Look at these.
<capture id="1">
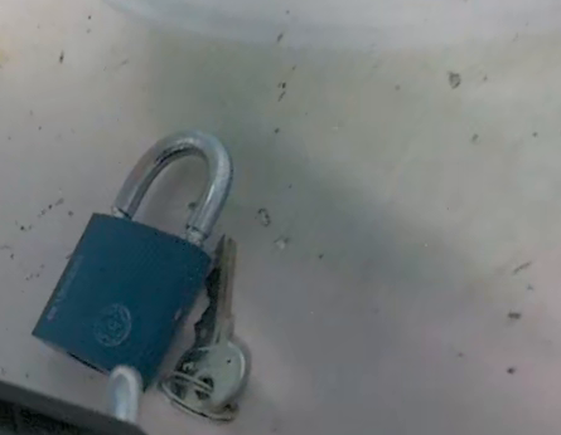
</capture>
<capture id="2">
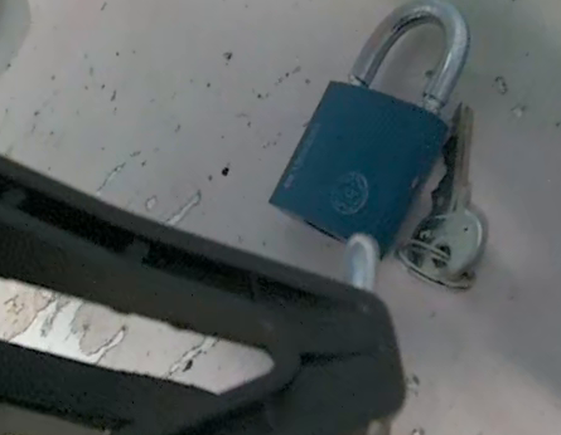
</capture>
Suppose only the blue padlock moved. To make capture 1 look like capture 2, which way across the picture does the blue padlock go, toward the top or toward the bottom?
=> toward the top
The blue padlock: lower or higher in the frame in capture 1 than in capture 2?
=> lower
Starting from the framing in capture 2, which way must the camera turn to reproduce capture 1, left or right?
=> right
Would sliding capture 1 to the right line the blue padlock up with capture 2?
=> yes
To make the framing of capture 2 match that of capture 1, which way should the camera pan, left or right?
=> right
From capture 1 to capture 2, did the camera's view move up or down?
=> down
